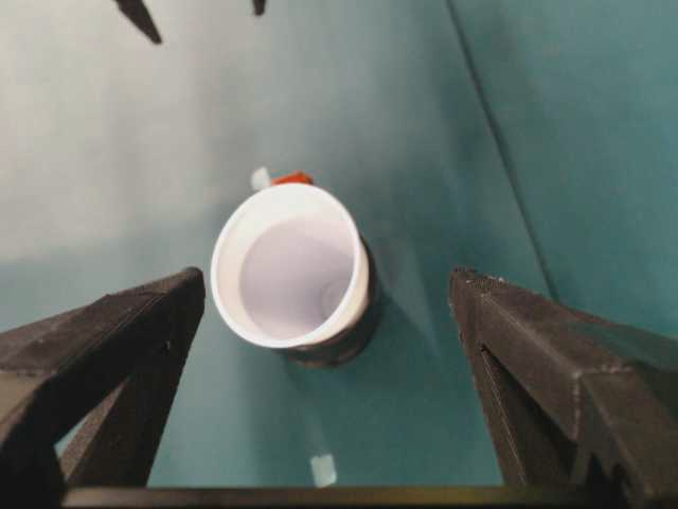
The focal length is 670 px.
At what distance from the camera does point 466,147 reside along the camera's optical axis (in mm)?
424

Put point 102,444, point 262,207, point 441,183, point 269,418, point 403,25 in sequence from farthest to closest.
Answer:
point 403,25
point 441,183
point 269,418
point 262,207
point 102,444

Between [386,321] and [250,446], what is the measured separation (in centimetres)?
10.7

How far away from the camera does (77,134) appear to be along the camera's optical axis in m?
0.462

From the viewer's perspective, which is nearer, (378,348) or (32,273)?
(378,348)

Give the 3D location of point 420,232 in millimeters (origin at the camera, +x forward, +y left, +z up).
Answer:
(409, -41, 33)

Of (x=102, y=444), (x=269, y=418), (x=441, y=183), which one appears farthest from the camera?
(x=441, y=183)

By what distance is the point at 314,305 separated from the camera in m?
0.384

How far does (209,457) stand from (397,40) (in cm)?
30.1

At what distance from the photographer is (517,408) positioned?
99 millimetres

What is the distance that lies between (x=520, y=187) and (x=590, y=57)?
10.8 cm

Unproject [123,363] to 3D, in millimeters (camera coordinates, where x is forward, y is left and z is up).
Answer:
(81, 28, -10)

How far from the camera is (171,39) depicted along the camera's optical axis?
18.86 inches

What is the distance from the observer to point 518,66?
44.0 cm

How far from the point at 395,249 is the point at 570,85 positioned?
0.161 metres

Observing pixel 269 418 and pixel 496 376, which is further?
pixel 269 418

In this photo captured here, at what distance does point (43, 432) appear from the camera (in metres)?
0.063

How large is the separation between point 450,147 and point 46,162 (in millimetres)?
278

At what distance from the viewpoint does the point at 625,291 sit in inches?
15.15

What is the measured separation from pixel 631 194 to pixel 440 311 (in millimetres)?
139

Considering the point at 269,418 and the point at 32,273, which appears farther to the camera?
the point at 32,273

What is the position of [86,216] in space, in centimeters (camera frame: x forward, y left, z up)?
(44.0, 17.8, 4.6)

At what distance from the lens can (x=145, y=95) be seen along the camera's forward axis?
18.33 inches
